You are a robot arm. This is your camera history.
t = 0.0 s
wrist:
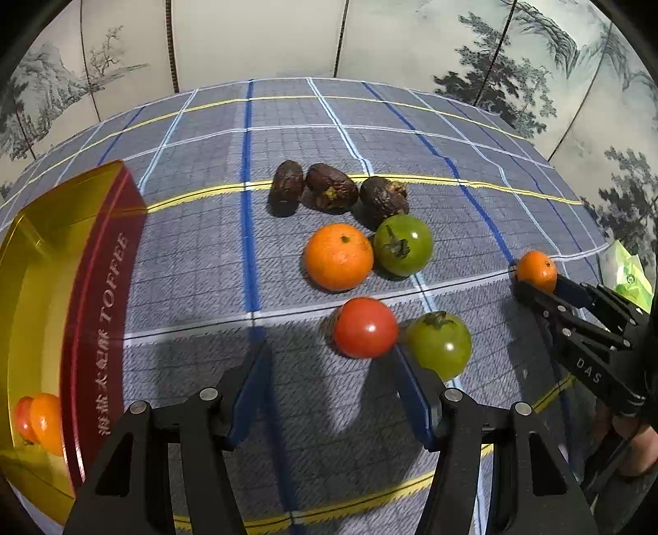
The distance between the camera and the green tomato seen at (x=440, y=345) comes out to 0.10 metres.
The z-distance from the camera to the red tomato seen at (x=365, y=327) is 0.11 metres.
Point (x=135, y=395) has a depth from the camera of 0.10 metres.
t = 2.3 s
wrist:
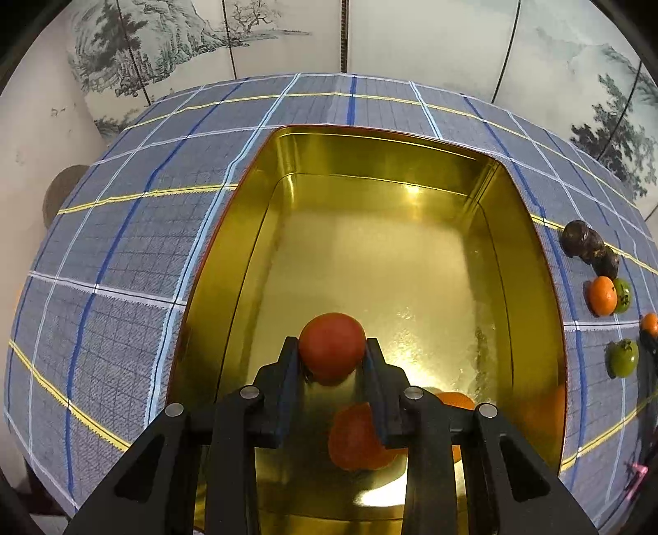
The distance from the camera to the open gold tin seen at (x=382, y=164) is 0.18 metres.
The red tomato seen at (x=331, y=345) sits 0.10 metres from the camera.
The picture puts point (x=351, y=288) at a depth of 0.15 metres.
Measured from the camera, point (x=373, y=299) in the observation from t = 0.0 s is 0.12 metres away.
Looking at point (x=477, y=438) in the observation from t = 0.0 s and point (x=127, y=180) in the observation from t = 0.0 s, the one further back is point (x=127, y=180) in the observation from t = 0.0 s.
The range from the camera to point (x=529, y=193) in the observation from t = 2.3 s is 0.20 metres.
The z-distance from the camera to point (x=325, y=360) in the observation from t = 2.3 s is 0.10 metres.
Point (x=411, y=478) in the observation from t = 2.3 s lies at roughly 0.05 metres from the camera.
